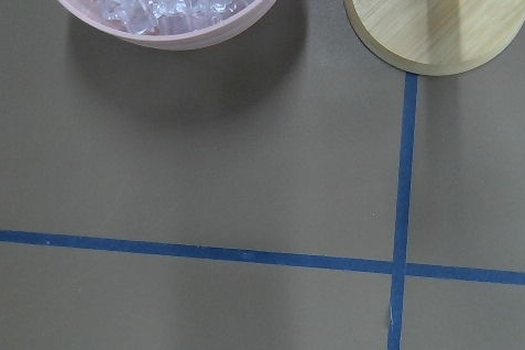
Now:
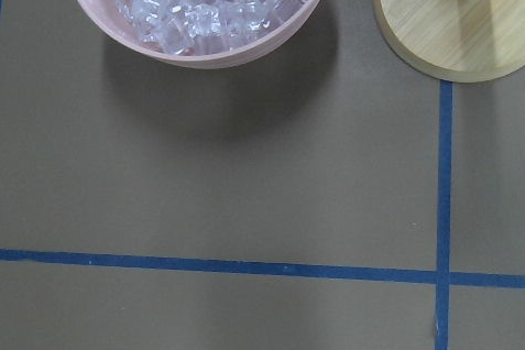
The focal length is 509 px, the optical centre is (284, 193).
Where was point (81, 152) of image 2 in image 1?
[42, 130]
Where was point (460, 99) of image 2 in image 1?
[424, 92]
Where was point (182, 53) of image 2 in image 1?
[145, 32]
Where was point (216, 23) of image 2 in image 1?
[181, 4]
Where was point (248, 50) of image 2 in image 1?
[212, 31]
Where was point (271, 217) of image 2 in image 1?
[232, 202]
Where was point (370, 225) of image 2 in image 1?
[330, 214]
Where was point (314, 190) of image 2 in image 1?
[276, 178]
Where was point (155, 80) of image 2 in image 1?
[120, 60]
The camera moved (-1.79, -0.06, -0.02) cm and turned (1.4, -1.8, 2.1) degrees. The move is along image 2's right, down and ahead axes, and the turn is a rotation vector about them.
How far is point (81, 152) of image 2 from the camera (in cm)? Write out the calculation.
Same point in image 1: (42, 130)
Lens distortion: small
Without the rotation = (42, 130) rotated by (-1.4, 1.8, -2.1) degrees = (60, 152)
Disparity in x = 60 - 81 = -21 px
Pixels from centre = 60 - 284 = -224 px
Depth = (focal length · move right - pixels from centre · move ahead) / disparity = (509 · (-1.79) - (-224) · (-0.02)) / (-21) = (-911.11 - 4.48) / (-21) = -915.59 / (-21) = 43.6 cm
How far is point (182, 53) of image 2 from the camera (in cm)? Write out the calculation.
Same point in image 1: (145, 32)
Lens distortion: small
Without the rotation = (145, 32) rotated by (-1.4, 1.8, -2.1) degrees = (158, 52)
Disparity in x = 158 - 182 = -24 px
Pixels from centre = 158 - 284 = -126 px
Depth = (focal length · move right - pixels from centre · move ahead) / disparity = (509 · (-1.79) - (-126) · (-0.02)) / (-24) = (-911.11 - 2.52) / (-24) = -913.63 / (-24) = 38.1 cm
